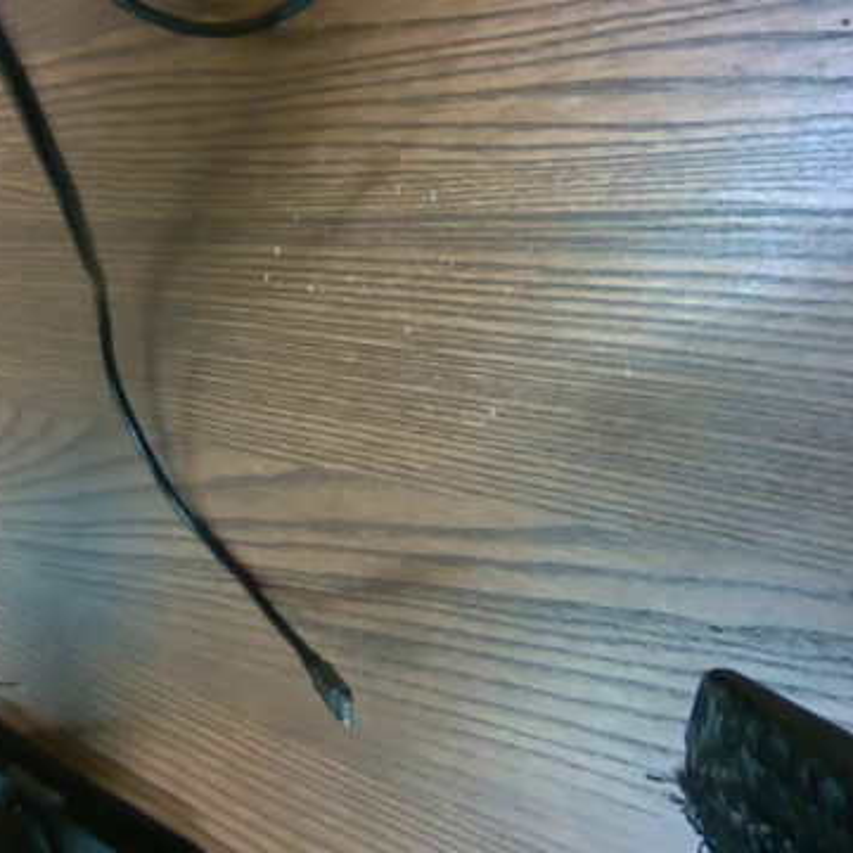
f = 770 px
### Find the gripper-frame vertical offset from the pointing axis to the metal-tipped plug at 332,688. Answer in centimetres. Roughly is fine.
You'd move 15 cm down.

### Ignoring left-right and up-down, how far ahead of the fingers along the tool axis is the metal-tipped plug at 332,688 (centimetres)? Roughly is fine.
About 16 cm along the axis.

